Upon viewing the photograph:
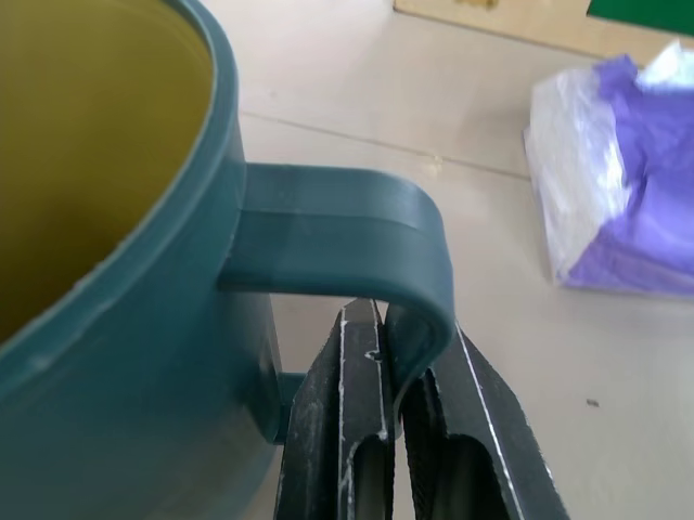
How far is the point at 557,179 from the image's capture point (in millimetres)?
155

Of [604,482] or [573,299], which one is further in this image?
[573,299]

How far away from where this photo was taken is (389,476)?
60mm

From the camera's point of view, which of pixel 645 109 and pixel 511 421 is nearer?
pixel 511 421

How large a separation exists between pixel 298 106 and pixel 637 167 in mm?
148

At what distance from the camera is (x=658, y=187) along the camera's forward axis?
14.0 centimetres

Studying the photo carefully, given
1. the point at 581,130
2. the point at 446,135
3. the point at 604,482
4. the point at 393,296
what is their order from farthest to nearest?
the point at 446,135
the point at 581,130
the point at 604,482
the point at 393,296

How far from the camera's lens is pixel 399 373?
0.070 meters

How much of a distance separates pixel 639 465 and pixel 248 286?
0.412 ft

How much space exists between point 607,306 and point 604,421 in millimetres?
44

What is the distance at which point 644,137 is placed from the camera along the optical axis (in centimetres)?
14.8

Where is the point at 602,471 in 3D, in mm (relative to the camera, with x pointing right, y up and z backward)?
(71, -58, -116)

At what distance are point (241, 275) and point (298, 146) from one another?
0.155 meters

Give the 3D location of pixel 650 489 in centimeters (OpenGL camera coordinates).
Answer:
(8.2, -6.1, -11.3)

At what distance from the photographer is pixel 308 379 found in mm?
69

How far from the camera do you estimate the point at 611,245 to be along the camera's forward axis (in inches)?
5.29

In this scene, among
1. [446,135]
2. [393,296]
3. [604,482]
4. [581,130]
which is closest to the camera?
[393,296]

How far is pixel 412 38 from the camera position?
0.830 ft

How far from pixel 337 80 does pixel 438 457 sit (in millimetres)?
208

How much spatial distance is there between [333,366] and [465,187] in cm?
13.5

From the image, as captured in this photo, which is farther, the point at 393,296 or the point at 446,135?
the point at 446,135

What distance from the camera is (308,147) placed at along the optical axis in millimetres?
196

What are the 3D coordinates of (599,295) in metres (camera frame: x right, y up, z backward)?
(0.092, -0.012, -0.153)
